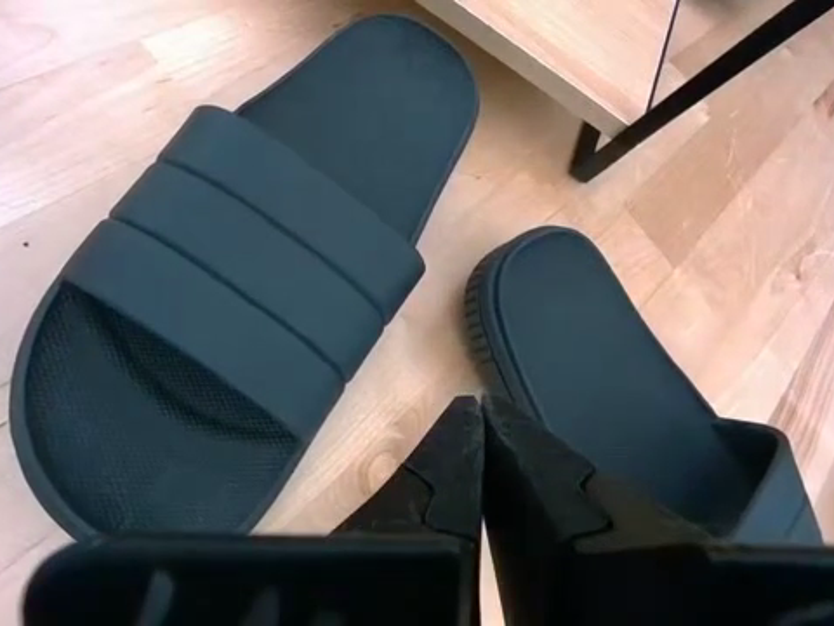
In the end effector's own frame, reaching the strap at (124,268) takes a move of 9 cm left, 1 cm up and 6 cm forward.
To be level with the black slide at (228,293), the gripper must still advance 6 cm.
The end effector points straight at the black slide at (228,293) after shifting 6 cm left and 0 cm up.
